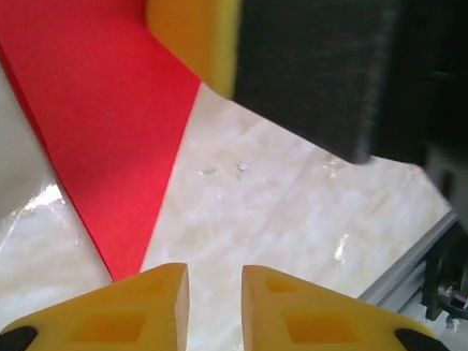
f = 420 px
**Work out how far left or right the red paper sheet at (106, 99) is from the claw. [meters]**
left: 0.031

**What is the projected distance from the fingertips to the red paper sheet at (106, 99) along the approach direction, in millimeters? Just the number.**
40

